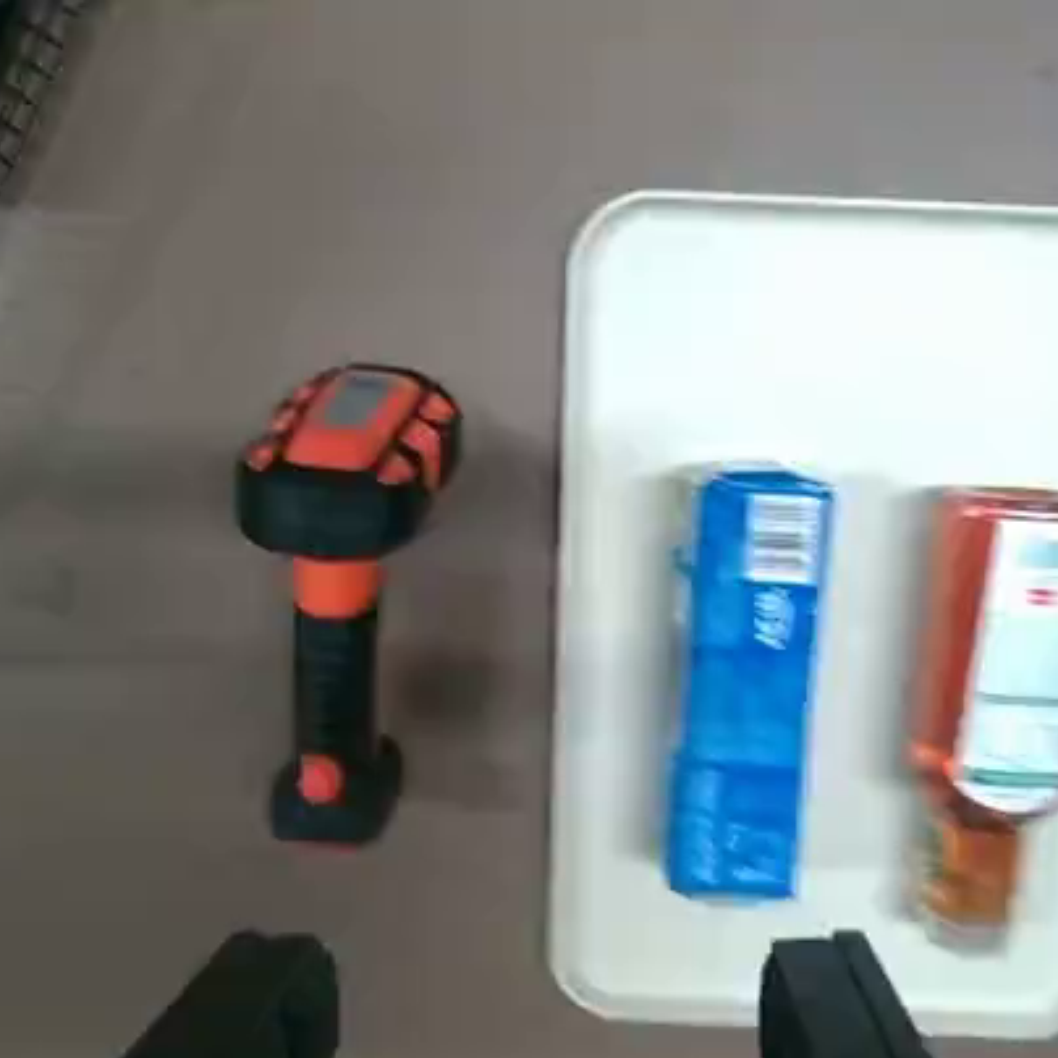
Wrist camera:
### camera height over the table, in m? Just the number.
0.449

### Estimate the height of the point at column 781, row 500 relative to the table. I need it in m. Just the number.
0.058

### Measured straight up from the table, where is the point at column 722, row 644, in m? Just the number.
0.057

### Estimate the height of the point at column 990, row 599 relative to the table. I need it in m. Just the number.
0.060

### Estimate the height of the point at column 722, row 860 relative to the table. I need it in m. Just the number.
0.060

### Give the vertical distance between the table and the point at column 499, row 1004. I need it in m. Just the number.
0.000

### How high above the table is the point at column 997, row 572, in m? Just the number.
0.060

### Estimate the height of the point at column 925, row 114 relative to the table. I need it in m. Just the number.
0.000

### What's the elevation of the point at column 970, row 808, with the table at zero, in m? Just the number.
0.057

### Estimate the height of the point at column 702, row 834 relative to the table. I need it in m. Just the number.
0.059

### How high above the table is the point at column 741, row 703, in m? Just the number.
0.057

